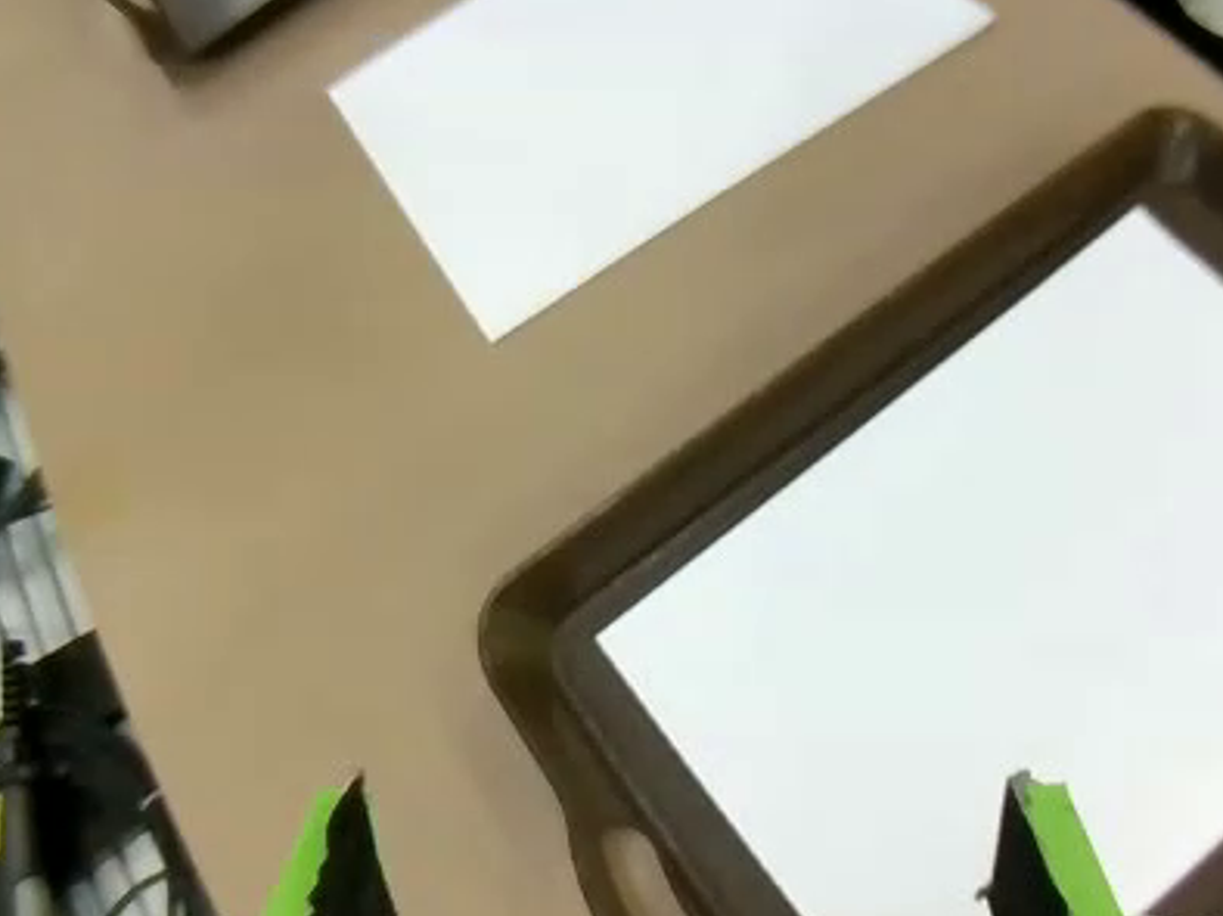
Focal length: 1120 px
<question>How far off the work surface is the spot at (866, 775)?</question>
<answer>about 0.0 inches</answer>
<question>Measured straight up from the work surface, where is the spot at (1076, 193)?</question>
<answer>about 0.7 inches</answer>
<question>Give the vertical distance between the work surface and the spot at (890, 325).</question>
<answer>about 0.8 inches</answer>
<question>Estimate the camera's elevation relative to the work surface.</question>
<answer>about 16.7 inches</answer>
